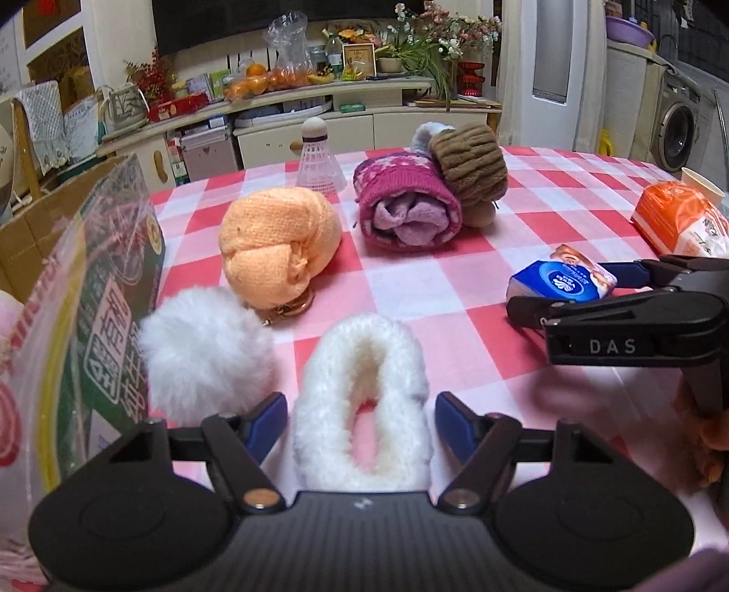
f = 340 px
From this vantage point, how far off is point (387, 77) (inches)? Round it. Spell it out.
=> Forty-five inches.
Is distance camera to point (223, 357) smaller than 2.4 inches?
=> No.
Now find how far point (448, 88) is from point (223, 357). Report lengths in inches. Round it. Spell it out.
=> Sixty inches.
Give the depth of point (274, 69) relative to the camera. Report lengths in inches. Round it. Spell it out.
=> Forty-one inches.
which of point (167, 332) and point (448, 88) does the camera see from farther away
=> Point (448, 88).
